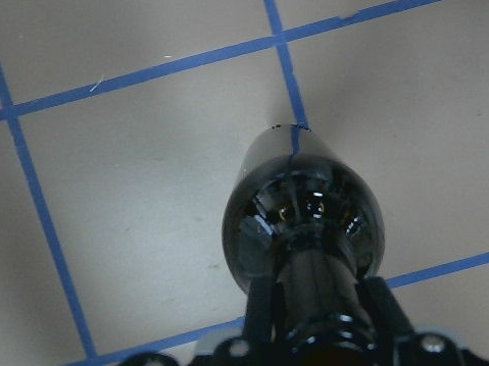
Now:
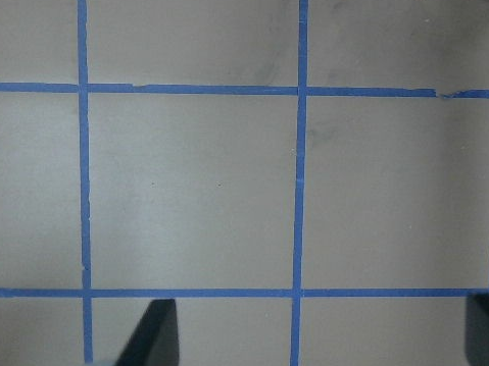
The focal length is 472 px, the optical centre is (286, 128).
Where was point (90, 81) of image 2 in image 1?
[286, 26]
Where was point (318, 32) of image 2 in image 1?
out of view
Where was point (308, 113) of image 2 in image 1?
out of view
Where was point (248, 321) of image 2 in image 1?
out of view
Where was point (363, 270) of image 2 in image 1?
out of view
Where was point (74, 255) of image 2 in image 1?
hidden
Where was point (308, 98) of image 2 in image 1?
out of view
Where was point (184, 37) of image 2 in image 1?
out of view
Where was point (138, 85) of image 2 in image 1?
[347, 15]
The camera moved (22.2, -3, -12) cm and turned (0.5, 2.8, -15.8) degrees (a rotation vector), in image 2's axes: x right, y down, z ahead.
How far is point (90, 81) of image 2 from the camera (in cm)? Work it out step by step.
In image 1: (286, 26)
Lens distortion: small
Without the rotation = (286, 26) rotated by (-0.5, -2.8, 15.8) degrees = (290, 31)
Disparity in x = 290 - 90 = 200 px
Pixels from centre = 290 - 286 = 4 px
Depth = (focal length * move right - pixels from centre * move ahead) / disparity = (472 * 22.2 - 4 * (-12)) / 200 = (10478.4 - (-48)) / 200 = 10526.4 / 200 = 52.6 cm
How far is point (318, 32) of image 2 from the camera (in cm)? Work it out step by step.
In image 1: out of view, so can't triangulate
Depth: about 52.8 cm
